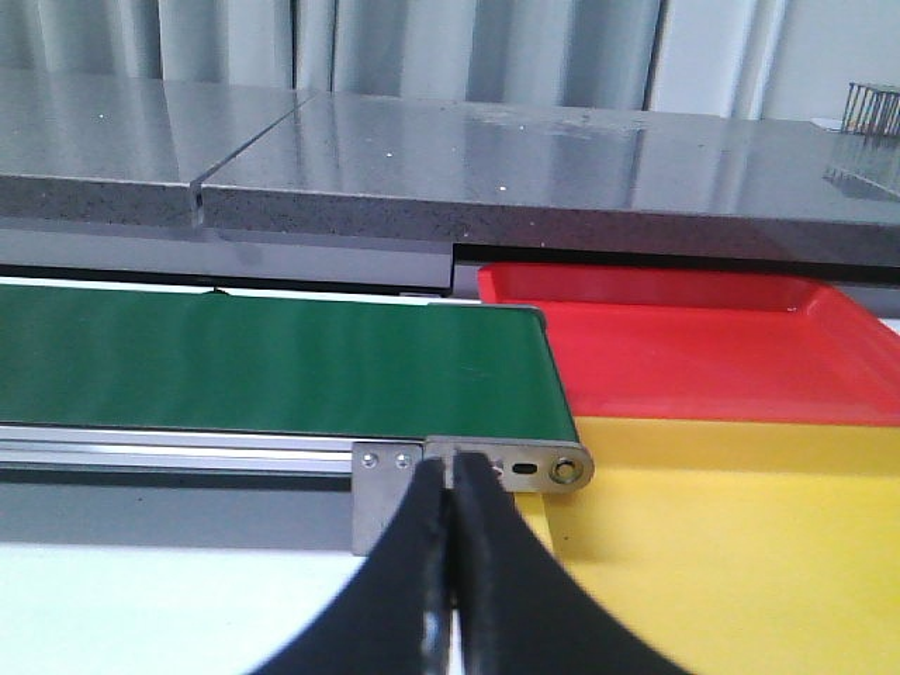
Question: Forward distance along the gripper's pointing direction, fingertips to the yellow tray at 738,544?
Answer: 20.4 cm.

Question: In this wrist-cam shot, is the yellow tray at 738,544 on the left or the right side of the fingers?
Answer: Right.

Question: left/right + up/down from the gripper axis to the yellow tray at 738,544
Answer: 14.9 cm right, 16.7 cm down.

